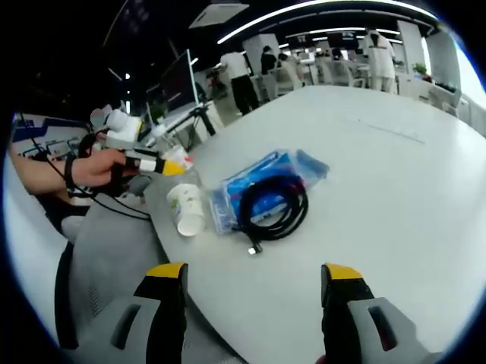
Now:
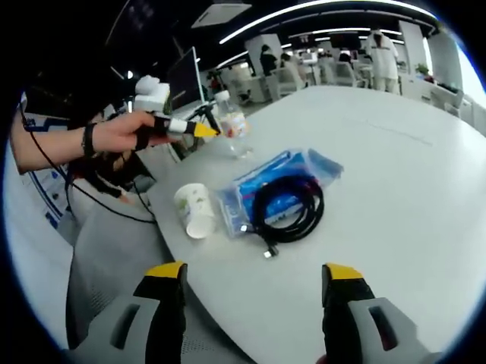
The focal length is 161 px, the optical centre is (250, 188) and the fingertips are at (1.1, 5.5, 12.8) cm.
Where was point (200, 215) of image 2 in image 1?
[190, 214]
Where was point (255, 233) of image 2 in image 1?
[241, 231]
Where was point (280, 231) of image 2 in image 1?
[265, 229]
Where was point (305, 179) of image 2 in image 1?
[291, 179]
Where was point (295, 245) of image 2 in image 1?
[279, 243]
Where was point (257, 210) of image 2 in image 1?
[244, 209]
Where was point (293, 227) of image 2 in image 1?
[277, 226]
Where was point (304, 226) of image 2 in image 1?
[288, 224]
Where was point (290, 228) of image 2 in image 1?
[274, 226]
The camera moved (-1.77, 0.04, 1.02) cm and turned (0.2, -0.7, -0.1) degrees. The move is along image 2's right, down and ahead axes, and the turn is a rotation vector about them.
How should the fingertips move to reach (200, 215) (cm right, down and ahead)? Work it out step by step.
In image 1: (190, 214)
Lens distortion: small
Without the rotation = (190, 214) rotated by (-0.2, 0.7, 0.1) degrees = (192, 214)
Disparity in x = 192 - 200 = -8 px, too small to triangulate
Depth ~ 23.6 cm
Right of the camera ~ -7.6 cm
Down from the camera ~ 4.1 cm
From the fingertips = (right, down, depth) - fingertips = (-7.6, 4.1, 23.6) - (1.1, 5.5, 12.8) = (-8.7, -1.4, 10.8) cm
Between the fingers? no
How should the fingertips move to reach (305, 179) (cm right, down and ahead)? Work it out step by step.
In image 1: (291, 179)
Lens distortion: too large to triangulate
Depth ~ 24.7 cm
Right of the camera ~ 8.8 cm
Down from the camera ~ -1.5 cm
From the fingertips = (right, down, depth) - fingertips = (8.8, -1.5, 24.7) - (1.1, 5.5, 12.8) = (7.7, -7.0, 11.9) cm
Between the fingers? no
